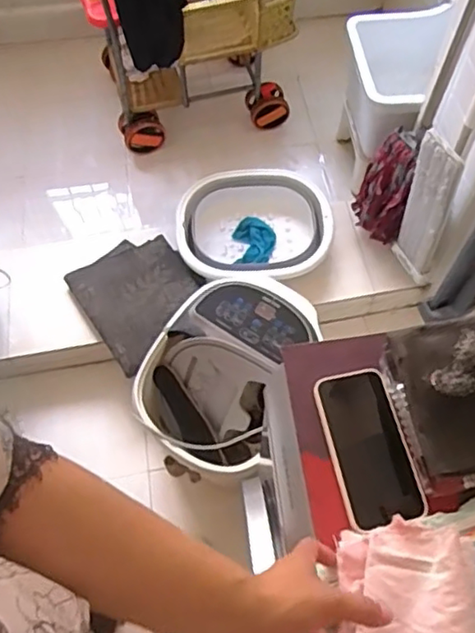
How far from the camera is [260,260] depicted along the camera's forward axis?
1.473 metres

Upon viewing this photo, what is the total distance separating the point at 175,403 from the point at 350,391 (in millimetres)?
798

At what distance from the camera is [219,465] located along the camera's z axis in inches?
44.20

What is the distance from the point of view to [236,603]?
0.415 m

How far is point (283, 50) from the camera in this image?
1860 mm

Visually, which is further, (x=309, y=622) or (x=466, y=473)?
(x=466, y=473)

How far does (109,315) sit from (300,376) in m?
0.852

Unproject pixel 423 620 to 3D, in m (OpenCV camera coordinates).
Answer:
(0.142, 0.226, 0.477)

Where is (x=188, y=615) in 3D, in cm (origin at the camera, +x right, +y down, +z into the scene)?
(-2.9, 18.6, 41.0)

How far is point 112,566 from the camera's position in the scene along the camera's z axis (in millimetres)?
391

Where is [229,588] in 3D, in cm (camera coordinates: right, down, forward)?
(-0.4, 17.2, 41.4)

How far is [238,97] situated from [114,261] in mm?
603

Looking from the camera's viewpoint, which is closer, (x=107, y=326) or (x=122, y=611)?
(x=122, y=611)

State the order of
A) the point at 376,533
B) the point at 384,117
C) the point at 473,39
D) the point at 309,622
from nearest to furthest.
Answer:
the point at 309,622, the point at 376,533, the point at 473,39, the point at 384,117

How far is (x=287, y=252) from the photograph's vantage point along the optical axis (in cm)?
148.3

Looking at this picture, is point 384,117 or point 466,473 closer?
point 466,473

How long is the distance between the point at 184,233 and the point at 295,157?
1.814 feet

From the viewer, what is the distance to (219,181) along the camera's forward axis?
147.3 cm

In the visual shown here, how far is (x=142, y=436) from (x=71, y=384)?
314 mm

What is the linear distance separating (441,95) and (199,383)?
741mm

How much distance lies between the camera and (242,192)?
148.6 centimetres

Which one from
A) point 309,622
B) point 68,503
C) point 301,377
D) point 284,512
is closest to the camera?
point 68,503

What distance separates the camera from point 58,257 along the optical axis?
1.518 metres
